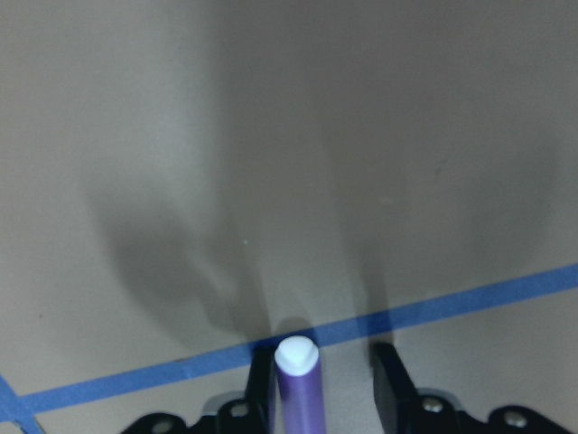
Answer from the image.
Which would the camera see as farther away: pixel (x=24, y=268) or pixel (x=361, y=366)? pixel (x=361, y=366)
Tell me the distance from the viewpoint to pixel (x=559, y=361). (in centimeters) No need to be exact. 16 cm
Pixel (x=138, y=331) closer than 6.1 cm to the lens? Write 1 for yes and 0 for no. 0
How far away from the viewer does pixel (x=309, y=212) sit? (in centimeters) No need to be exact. 13 cm
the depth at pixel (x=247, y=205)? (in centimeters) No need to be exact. 13 cm
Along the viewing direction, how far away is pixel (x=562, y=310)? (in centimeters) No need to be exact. 15 cm
